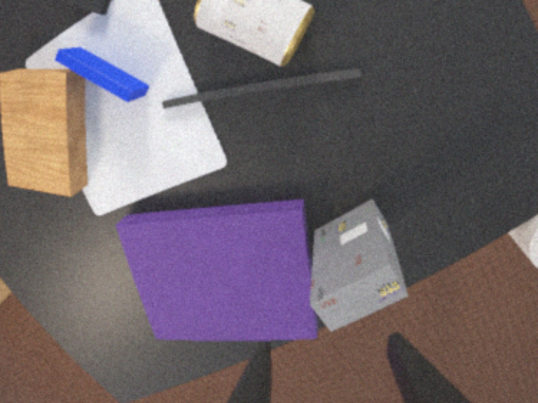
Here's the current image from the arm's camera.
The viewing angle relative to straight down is 24°.
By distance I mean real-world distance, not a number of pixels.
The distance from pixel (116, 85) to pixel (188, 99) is 8.9 centimetres.
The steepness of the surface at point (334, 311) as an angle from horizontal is 0°.
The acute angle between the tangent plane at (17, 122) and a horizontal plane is 0°.
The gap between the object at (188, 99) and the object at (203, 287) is 14.2 centimetres.
